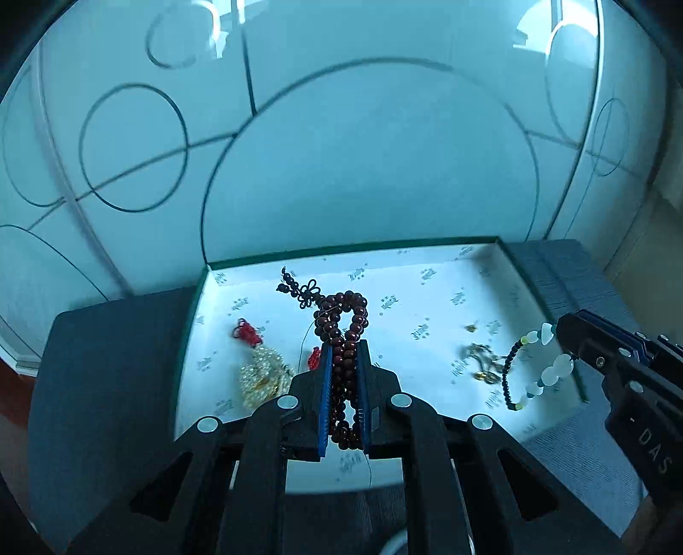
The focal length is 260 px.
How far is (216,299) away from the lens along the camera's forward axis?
0.836 feet

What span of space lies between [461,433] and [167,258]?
0.351 metres

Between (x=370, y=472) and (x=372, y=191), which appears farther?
(x=372, y=191)

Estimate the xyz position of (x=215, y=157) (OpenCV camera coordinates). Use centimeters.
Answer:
(-12.6, -12.5, 21.1)

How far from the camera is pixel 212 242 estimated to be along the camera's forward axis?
281 millimetres

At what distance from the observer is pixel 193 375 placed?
0.192m

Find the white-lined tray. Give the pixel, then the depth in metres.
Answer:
(427, 273), 0.274 metres

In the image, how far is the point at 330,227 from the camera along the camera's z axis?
0.298 m

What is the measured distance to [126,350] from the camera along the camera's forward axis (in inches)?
8.51

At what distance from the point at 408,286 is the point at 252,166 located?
0.199 metres

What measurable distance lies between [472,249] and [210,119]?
1.010 feet

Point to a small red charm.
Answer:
[315, 357]

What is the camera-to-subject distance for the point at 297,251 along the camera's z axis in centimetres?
25.9

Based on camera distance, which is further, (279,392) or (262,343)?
(262,343)

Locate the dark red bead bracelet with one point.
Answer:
(342, 325)

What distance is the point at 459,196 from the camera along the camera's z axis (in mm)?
291

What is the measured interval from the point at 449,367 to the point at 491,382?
0.137 feet

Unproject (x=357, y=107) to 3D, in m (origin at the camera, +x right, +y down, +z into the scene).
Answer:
(0.012, -0.165, 0.203)

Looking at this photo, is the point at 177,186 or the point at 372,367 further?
the point at 177,186

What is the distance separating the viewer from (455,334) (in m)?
0.224
